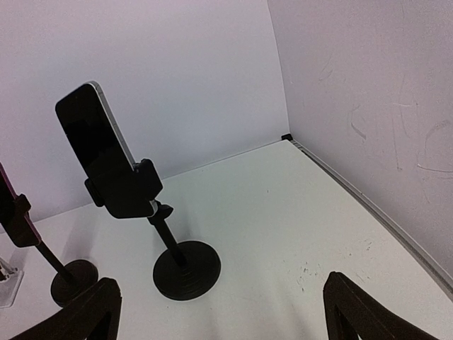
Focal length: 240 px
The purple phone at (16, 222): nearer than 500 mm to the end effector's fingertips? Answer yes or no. yes
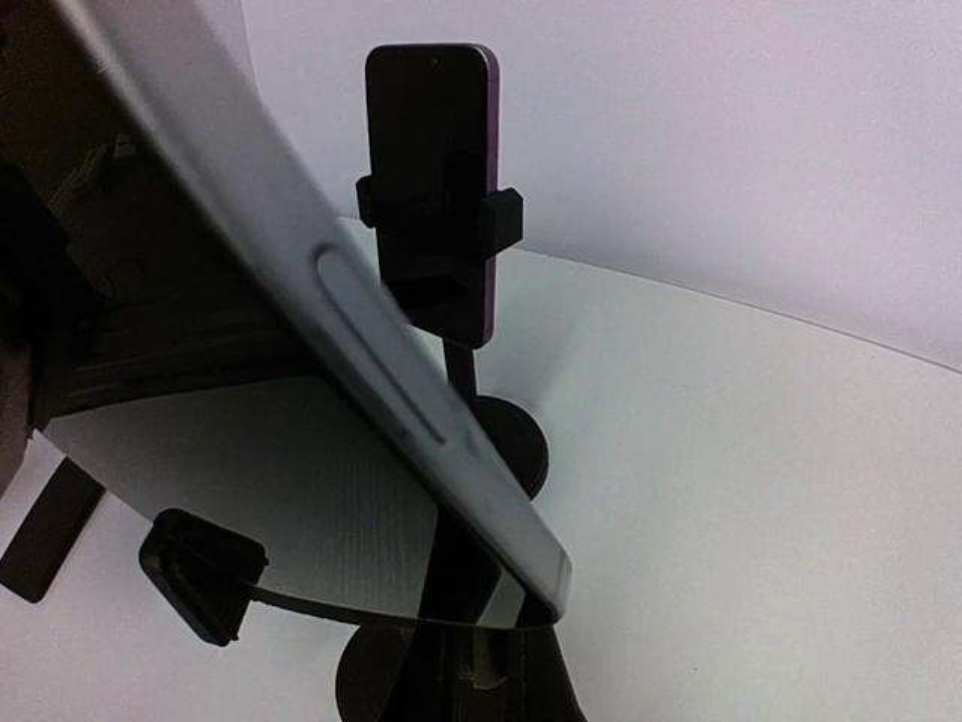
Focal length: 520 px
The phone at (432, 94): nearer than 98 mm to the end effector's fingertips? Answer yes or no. no
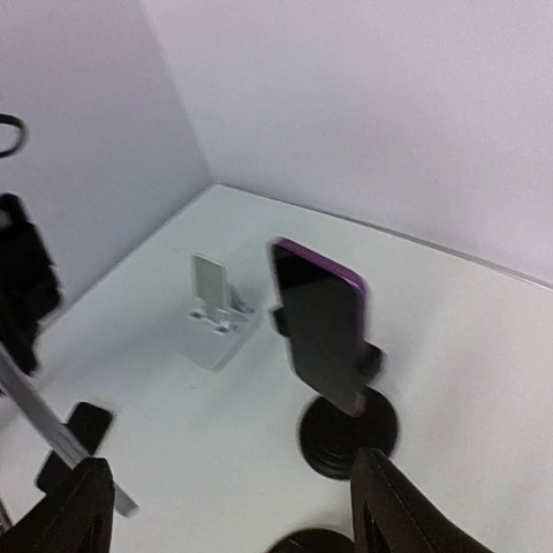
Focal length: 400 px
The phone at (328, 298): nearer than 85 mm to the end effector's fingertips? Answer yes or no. no
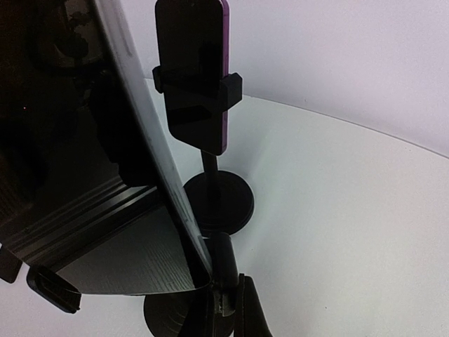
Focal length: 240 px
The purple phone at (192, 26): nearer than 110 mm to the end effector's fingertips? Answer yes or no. no
